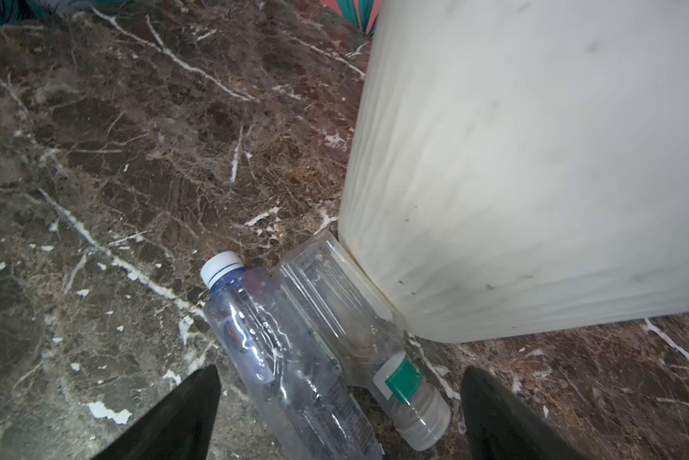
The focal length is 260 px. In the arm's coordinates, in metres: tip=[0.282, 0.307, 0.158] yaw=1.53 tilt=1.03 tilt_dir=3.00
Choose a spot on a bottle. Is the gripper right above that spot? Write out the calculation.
Bottle: pixel (311, 411)
Spot straight below the gripper: (310, 394)
Gap right in the image ≈ 0.000 m
Gap up in the image ≈ -0.009 m
Image right, in the arm's axes = (cos(yaw), sin(yaw)) = (cos(1.53), sin(1.53)) = (0.041, 0.999)
Image up, in the arm's axes = (-sin(yaw), cos(yaw)) = (-0.999, 0.041)
Move = gap right × image right + gap up × image up = 0.000 × (0.041, 0.999) + (-0.009) × (-0.999, 0.041) = (0.009, 0.000) m
Target = tip + move = (0.282, 0.307) + (0.009, 0.000) = (0.291, 0.307) m
Length of the move = √(0.009² + 0.000²) = 0.009 m
Lined up (within 0.02 m)? 0.009 < 0.02, so yes
